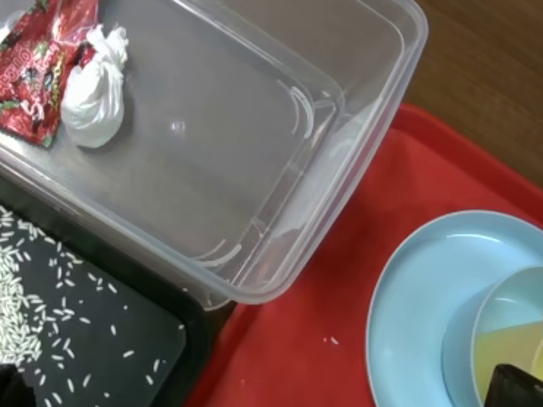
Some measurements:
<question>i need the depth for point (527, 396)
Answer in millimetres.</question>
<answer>81 mm</answer>
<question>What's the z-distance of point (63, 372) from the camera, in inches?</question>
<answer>10.1 in</answer>
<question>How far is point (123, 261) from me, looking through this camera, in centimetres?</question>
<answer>26.4 cm</answer>
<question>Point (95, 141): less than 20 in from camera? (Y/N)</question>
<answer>Y</answer>
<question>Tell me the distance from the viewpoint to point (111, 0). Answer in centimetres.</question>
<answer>33.1 cm</answer>
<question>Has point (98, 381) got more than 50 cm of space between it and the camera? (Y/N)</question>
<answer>N</answer>
